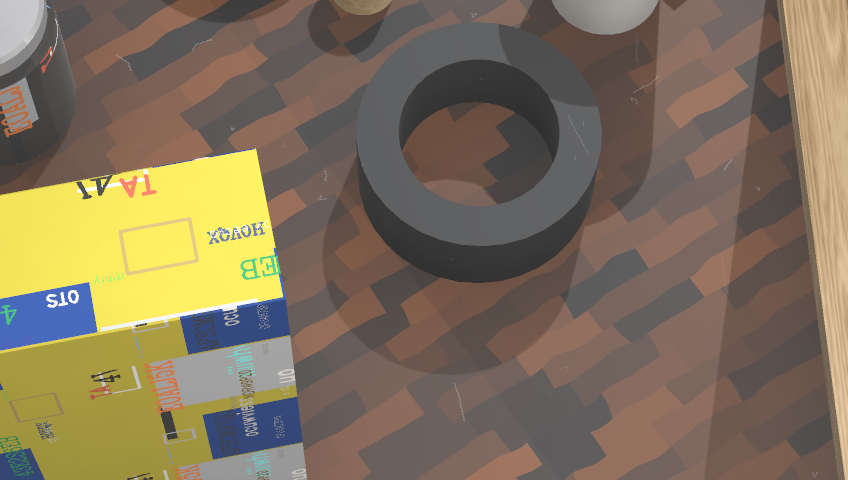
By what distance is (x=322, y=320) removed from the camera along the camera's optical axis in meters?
1.190

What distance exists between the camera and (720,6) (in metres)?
1.255

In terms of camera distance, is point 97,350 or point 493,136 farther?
point 493,136

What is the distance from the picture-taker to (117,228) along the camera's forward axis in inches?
35.71

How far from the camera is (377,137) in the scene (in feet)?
3.851

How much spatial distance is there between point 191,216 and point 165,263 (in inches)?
0.80

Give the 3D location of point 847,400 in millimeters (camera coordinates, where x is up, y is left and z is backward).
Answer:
(-75, -197, -1162)

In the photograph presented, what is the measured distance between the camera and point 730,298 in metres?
1.197

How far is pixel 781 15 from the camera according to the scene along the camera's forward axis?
1.246m

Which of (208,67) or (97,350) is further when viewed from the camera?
(208,67)

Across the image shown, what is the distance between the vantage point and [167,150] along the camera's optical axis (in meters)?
1.223

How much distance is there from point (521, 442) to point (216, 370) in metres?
0.254

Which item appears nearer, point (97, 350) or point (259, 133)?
point (97, 350)

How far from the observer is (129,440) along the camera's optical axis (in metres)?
1.009

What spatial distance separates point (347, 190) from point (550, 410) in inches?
5.83

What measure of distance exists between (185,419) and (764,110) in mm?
379

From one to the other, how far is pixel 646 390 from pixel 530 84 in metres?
0.156

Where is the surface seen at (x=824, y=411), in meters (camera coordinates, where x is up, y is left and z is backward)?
(-0.081, -0.189, -1.176)

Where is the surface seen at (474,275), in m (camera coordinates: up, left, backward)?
(-0.017, -0.024, -1.189)

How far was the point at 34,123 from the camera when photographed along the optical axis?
118.4 centimetres

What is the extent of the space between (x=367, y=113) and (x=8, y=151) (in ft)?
0.574
